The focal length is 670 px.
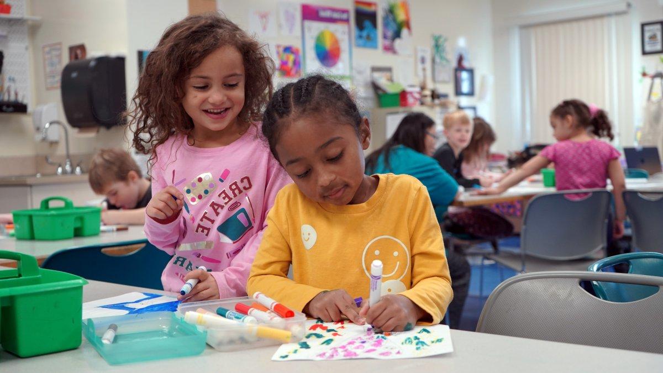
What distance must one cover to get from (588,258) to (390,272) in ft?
7.99

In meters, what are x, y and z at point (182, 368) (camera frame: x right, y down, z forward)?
(-0.20, 0.24, 0.89)

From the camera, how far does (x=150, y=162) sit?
5.20ft

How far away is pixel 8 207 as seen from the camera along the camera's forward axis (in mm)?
4469

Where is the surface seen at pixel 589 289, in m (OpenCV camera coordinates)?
(0.77, 0.31, 1.99)

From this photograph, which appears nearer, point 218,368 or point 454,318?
point 218,368

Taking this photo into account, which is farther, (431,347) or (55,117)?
(55,117)

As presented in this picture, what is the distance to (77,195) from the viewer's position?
461cm

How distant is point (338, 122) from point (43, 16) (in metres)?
4.86

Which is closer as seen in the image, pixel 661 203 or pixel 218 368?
pixel 218 368

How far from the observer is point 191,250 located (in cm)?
151

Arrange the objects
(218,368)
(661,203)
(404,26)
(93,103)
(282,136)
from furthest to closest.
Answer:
(404,26) → (93,103) → (661,203) → (282,136) → (218,368)

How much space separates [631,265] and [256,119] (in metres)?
0.87

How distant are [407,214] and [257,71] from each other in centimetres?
56

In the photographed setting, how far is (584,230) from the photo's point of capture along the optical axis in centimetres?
333

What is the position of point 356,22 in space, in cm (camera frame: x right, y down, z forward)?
(24, -160, 653)

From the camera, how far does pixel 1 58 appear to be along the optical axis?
16.6 ft

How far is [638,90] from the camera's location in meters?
7.36

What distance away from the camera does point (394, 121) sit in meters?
6.40

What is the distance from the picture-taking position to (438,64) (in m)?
7.55

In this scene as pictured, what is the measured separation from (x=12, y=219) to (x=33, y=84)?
3017 millimetres

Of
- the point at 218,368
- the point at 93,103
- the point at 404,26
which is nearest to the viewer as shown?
the point at 218,368

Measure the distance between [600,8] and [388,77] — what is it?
9.01ft
